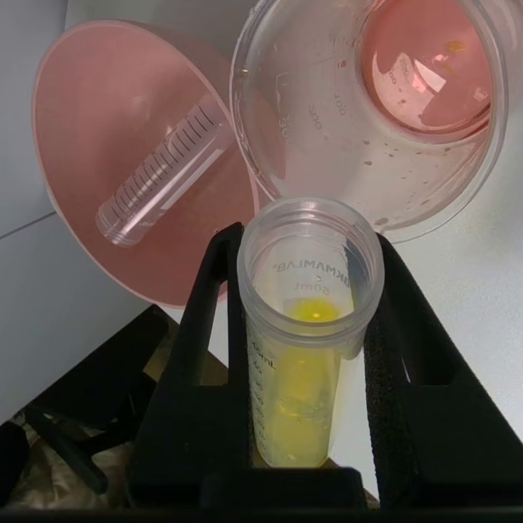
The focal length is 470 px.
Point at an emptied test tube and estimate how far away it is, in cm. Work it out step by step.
Pixel: (197, 140)
Edge pixels: (148, 156), (185, 191)
Size in pixels = sqrt((185 - 148)^2 + (191 - 156)^2) = 51 px
Actual size ≈ 2.8 cm
Depth = focal length * actual size / size in pixels = 470 * 2.8 / 51 = 25.8 cm
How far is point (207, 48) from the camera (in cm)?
21.3
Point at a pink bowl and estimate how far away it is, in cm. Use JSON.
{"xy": [127, 75], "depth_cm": 26.2}
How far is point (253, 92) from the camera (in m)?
0.15
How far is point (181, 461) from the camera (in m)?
0.07
